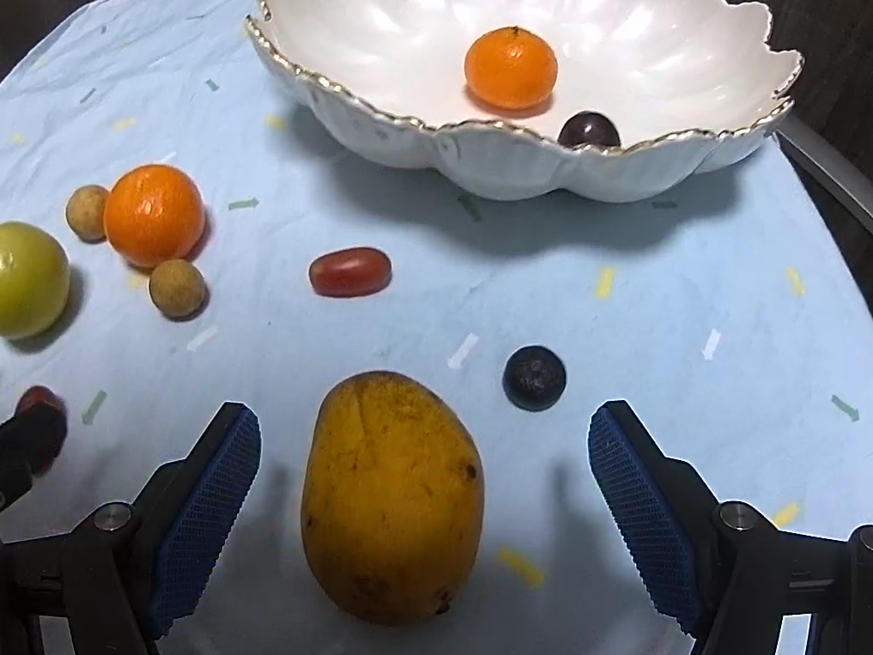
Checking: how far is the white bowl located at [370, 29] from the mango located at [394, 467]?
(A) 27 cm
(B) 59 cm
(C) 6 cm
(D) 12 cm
(A) 27 cm
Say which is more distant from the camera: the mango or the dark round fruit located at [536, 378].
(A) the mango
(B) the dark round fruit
(B) the dark round fruit
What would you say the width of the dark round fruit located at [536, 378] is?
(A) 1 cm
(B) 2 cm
(B) 2 cm
